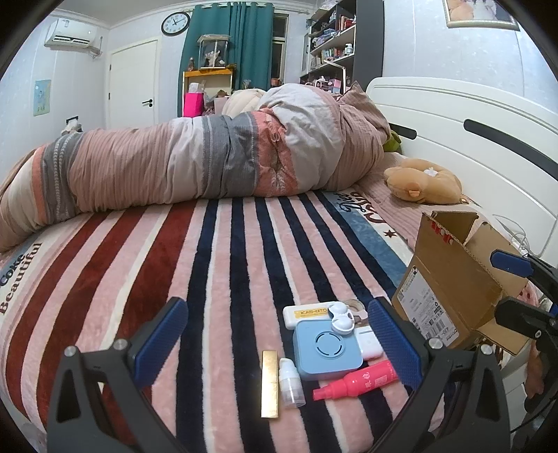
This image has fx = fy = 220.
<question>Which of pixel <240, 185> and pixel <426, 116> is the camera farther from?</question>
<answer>pixel <426, 116></answer>
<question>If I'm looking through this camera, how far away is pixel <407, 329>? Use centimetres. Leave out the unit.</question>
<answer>7.4</answer>
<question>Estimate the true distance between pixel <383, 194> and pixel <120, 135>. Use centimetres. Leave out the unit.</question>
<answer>82.4</answer>
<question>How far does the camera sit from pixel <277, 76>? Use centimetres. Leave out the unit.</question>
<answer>234.7</answer>
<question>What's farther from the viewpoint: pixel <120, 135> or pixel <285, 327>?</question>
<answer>pixel <120, 135></answer>
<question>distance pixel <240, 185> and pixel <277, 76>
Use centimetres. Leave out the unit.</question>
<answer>271.3</answer>
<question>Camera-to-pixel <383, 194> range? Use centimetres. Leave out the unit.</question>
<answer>62.0</answer>
